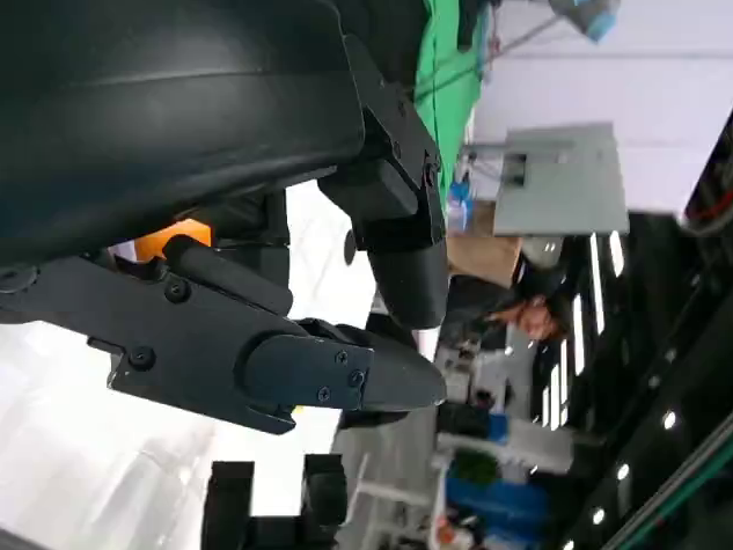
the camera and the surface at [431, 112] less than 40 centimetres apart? no
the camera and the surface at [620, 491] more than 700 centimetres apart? no
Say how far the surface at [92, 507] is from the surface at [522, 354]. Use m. roughly 5.525 metres
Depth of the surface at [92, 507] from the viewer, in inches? It's 11.0 inches away.
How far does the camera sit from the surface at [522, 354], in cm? 536.1 centimetres.
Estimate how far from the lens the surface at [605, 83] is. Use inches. It's about 74.4 inches away.
